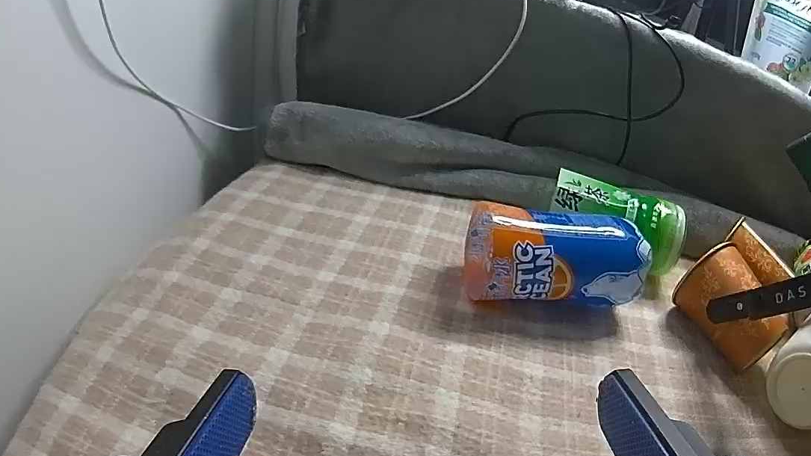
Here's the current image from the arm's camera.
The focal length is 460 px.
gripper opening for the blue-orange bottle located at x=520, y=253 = 0.06m.
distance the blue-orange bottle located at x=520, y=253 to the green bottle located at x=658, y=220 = 0.14m.
